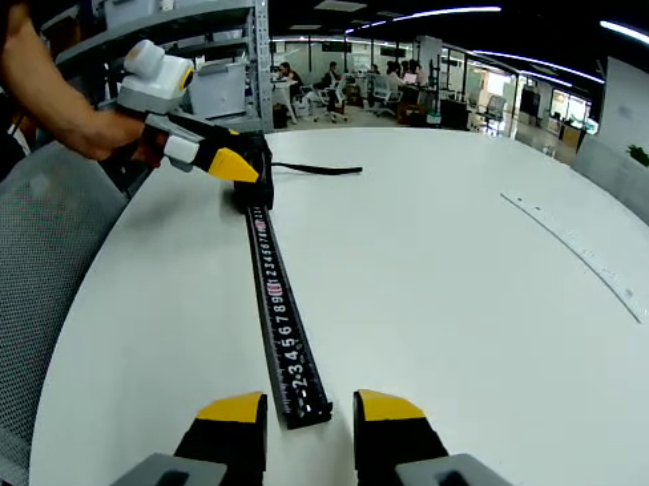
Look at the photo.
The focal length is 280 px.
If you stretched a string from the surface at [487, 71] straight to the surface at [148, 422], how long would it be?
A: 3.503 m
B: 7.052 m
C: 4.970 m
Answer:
B
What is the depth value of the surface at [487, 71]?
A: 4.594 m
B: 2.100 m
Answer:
A
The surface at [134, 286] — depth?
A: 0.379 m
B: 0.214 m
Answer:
B
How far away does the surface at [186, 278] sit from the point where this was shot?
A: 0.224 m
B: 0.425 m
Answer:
A
